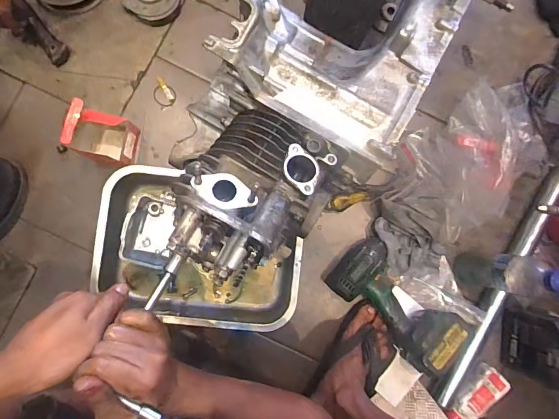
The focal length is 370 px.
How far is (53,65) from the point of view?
2.311 ft

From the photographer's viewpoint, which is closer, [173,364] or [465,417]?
[173,364]

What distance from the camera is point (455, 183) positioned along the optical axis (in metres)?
0.683

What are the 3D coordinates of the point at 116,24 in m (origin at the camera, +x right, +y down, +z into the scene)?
(-0.320, -0.364, 0.723)

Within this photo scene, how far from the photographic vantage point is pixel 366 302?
2.267ft

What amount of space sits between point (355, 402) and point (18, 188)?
699 mm

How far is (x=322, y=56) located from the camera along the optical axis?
39.5cm

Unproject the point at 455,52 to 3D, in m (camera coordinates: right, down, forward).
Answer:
(0.376, -0.337, 0.789)

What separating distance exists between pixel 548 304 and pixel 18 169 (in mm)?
1124

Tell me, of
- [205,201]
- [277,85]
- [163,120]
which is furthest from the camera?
[163,120]

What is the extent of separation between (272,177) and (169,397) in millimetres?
249

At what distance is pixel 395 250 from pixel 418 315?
0.125m

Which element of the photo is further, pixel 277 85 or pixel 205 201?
pixel 277 85

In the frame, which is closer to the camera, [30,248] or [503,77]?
[30,248]

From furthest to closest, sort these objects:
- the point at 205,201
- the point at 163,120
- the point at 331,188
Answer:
1. the point at 163,120
2. the point at 331,188
3. the point at 205,201

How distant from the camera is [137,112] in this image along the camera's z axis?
718 mm

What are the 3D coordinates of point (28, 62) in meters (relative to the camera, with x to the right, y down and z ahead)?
(-0.481, -0.283, 0.707)

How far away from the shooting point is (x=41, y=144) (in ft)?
2.267

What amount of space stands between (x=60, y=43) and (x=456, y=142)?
0.790 metres

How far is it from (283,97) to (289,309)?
39.5cm

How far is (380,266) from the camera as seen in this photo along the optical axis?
0.679 m

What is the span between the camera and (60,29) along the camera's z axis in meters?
0.713

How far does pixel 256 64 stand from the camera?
0.366m
